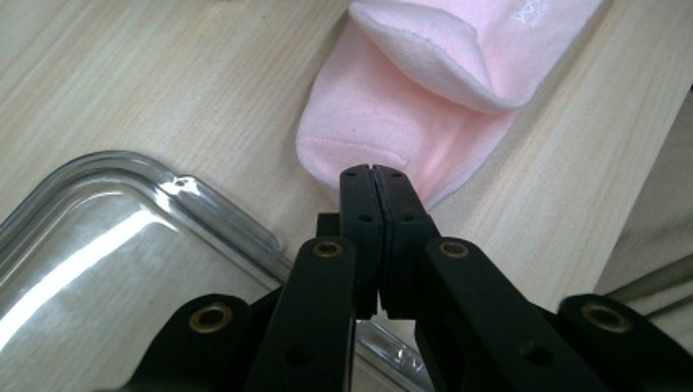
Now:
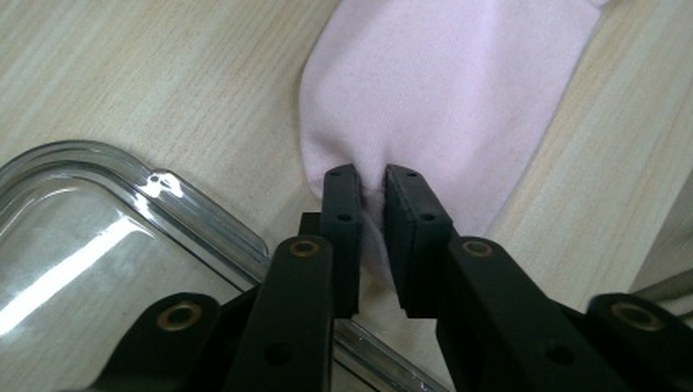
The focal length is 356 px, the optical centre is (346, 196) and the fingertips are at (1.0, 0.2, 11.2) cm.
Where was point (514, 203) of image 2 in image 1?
[492, 203]
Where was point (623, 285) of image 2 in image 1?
[592, 275]
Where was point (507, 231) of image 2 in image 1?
[488, 227]
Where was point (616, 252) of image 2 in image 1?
[586, 246]
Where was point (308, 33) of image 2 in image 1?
[311, 59]
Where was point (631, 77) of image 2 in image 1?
[592, 94]
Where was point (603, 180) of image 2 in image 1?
[572, 183]
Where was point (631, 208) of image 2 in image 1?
[597, 207]
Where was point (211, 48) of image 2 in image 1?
[229, 72]
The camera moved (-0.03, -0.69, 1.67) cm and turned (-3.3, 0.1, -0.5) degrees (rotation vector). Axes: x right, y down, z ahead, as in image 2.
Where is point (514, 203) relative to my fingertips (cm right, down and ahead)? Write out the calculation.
Match in image 1: (492, 203)
Lens distortion: small
Corrected for the turn = (492, 203) rotated by (3.3, -0.1, 0.5) degrees = (491, 184)
Shift in x = 491 - 514 = -23 px
Pixels from centre = 491 - 346 = 145 px
Depth = (focal length · move right - pixels from centre · move ahead) / shift = (356 · (-0.03) - 145 · 1.67) / (-23) = (-10.68 - 242.15) / (-23) = -252.83 / (-23) = 11.0 cm
Right of the camera = (x - centre x) · depth / focal length = (514 - 346) · 11.0 / 356 = 5.2 cm
Down from the camera = (y - centre y) · depth / focal length = (203 - 196) · 11.0 / 356 = 0.2 cm
Offset = (right, down, depth) - fingertips = (5.2, 0.2, 11.0) - (1.0, 0.2, 11.2) = (4.2, 0.0, -0.2) cm
Between the fingers? maybe
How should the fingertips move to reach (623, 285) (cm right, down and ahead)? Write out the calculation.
Match in image 1: (592, 275)
Lens distortion: small
Corrected for the turn = (592, 275) rotated by (3.3, -0.1, 0.5) degrees = (588, 256)
Shift in x = 588 - 623 = -35 px
Pixels from centre = 588 - 346 = 242 px
Depth = (focal length · move right - pixels from centre · move ahead) / shift = (356 · (-0.03) - 242 · 1.67) / (-35) = (-10.68 - 404.14) / (-35) = -414.82 / (-35) = 11.9 cm
Right of the camera = (x - centre x) · depth / focal length = (623 - 346) · 11.9 / 356 = 9.3 cm
Down from the camera = (y - centre y) · depth / focal length = (285 - 196) · 11.9 / 356 = 3.0 cm
Offset = (right, down, depth) - fingertips = (9.3, 3.0, 11.9) - (1.0, 0.2, 11.2) = (8.3, 2.8, 0.7) cm
Between the fingers? no
